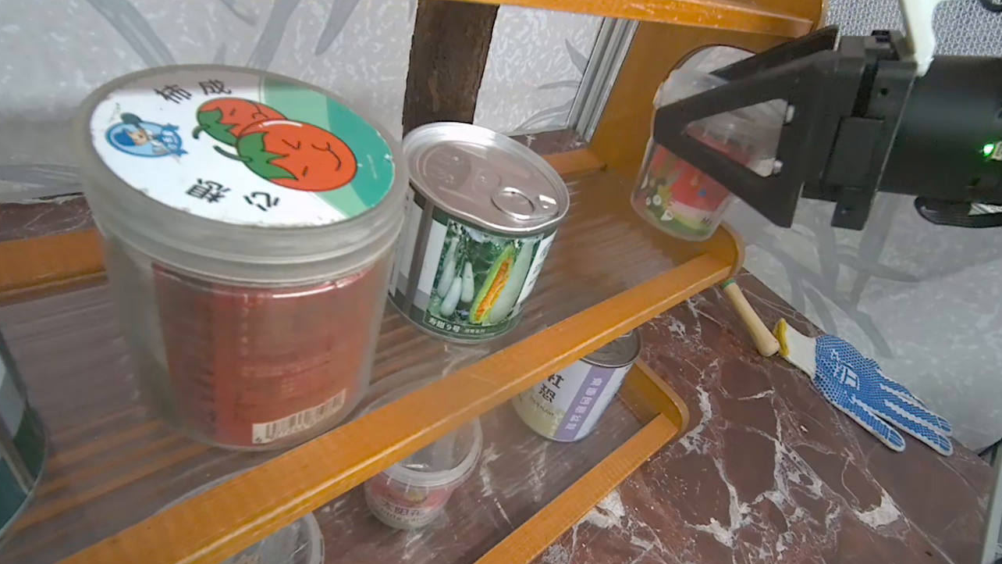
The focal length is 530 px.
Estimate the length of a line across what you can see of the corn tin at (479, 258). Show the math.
True size ≈ 9.4 cm
Edges: (474, 341), (488, 129)
Size in pixels = sqrt((488 - 474)^2 + (341 - 129)^2) = 212 px
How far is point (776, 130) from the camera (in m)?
0.255
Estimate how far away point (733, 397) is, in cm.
53.5
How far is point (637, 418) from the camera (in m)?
0.466
